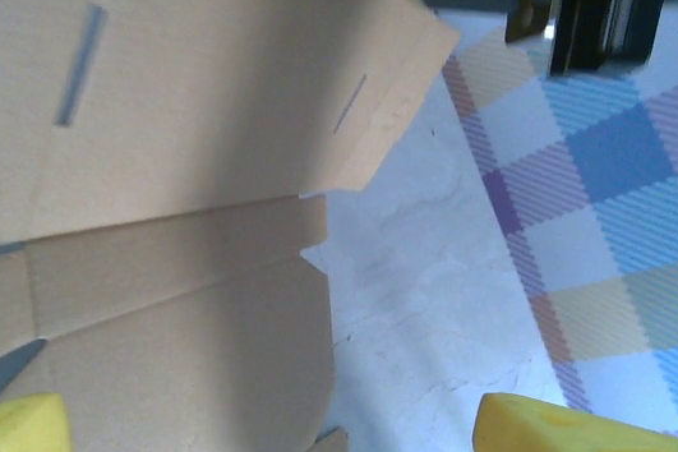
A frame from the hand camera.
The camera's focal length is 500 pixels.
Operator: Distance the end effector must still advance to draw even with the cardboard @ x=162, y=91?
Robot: That'd be 12.3 centimeters.
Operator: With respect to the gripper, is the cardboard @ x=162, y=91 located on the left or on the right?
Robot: Looks like left.
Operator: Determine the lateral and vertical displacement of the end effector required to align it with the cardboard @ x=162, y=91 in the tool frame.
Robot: Shift 4.0 centimeters to the left and 3.7 centimeters up.
